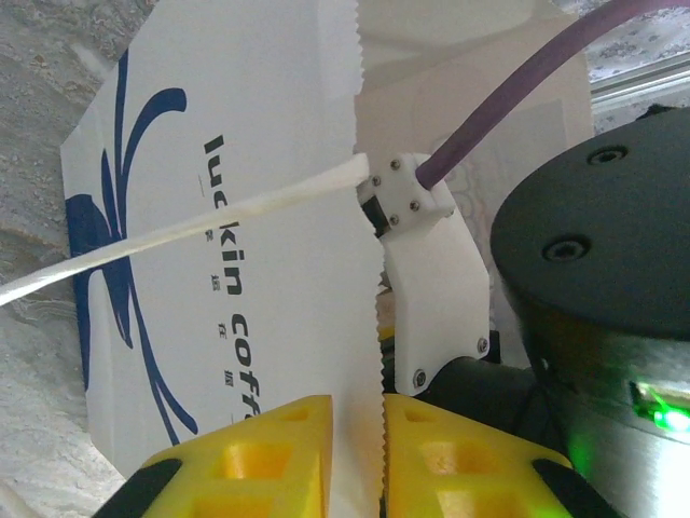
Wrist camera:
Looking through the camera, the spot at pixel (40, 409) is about 11.1 in away.
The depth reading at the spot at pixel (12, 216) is 10.9 in.
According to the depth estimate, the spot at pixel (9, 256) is 10.8 in from the camera.
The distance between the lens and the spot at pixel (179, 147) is 5.3 in.
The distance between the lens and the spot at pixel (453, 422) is 3.0 in.
